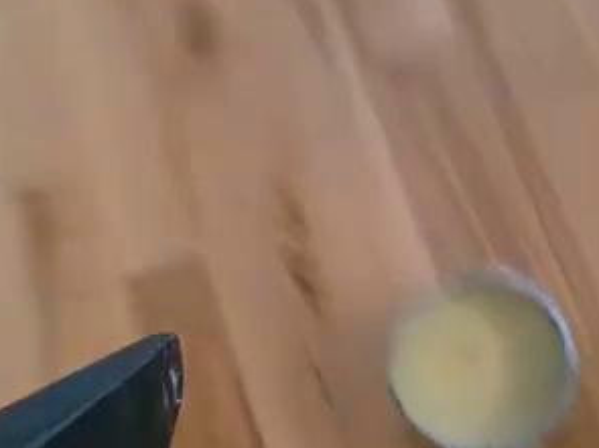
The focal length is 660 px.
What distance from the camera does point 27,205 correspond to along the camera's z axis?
336 millimetres

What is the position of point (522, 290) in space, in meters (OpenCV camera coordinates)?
(0.074, 0.022, 0.210)

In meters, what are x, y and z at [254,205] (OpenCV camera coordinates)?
(-0.018, -0.008, 0.289)

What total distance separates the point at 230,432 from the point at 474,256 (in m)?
0.12

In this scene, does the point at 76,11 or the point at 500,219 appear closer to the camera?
the point at 500,219

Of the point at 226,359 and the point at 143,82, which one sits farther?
the point at 143,82

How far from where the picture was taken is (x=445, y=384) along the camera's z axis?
213mm

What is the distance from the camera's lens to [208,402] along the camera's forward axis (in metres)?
0.28

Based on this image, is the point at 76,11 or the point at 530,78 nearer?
the point at 530,78

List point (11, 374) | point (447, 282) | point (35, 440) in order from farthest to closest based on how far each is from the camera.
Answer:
point (11, 374) → point (447, 282) → point (35, 440)

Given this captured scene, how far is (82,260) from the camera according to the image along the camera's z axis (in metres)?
0.32

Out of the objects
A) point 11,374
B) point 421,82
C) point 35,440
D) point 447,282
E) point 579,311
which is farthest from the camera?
point 11,374

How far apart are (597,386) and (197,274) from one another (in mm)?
169

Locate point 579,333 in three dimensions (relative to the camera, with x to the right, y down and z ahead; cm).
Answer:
(10.2, 4.0, 22.8)

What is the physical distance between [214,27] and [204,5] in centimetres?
1.4

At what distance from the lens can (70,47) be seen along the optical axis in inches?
13.72

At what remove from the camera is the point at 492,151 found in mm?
255

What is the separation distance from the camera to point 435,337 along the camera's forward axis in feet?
0.71

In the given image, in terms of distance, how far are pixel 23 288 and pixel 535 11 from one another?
263 millimetres

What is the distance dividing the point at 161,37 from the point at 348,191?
0.417 ft

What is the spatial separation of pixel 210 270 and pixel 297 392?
0.07 meters

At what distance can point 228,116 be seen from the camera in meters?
0.30

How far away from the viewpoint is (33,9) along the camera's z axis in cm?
36.4
